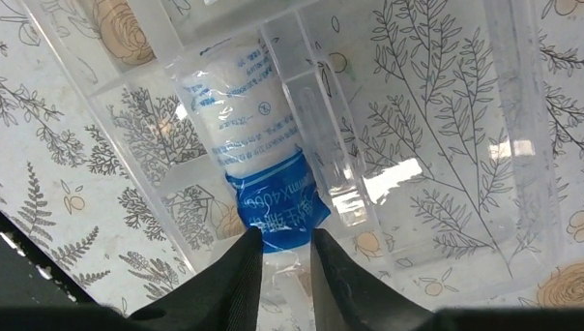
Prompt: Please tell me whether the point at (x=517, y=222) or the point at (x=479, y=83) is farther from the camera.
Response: the point at (x=517, y=222)

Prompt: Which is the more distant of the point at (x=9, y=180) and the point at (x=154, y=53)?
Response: the point at (x=9, y=180)

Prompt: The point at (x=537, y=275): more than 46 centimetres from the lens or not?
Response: no

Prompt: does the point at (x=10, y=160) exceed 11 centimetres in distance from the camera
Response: yes

